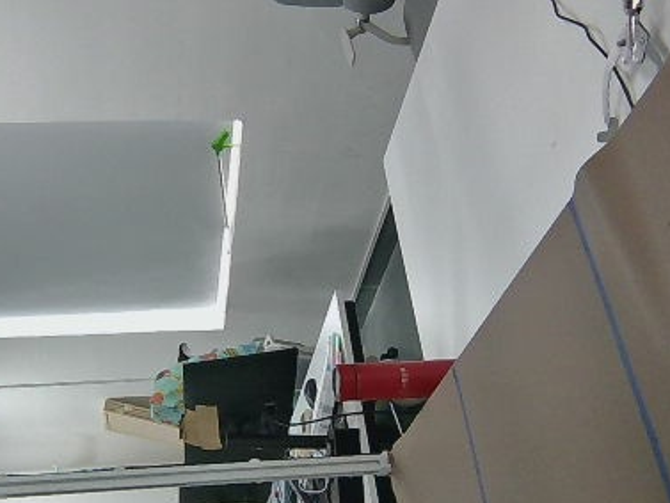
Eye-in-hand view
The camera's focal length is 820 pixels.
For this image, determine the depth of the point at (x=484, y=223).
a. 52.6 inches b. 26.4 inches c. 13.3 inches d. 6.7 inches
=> a
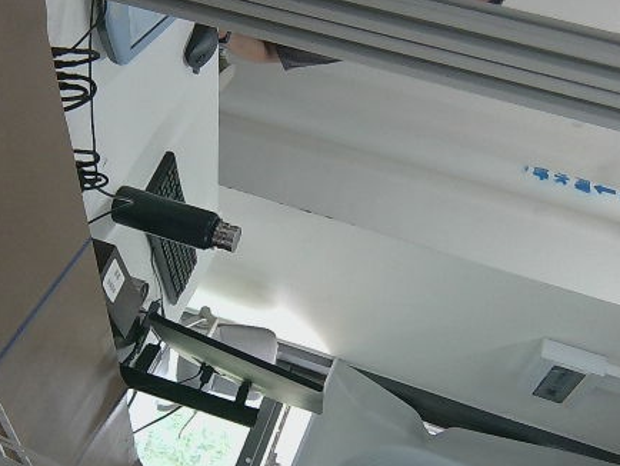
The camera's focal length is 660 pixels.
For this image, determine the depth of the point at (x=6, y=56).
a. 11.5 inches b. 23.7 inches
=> b
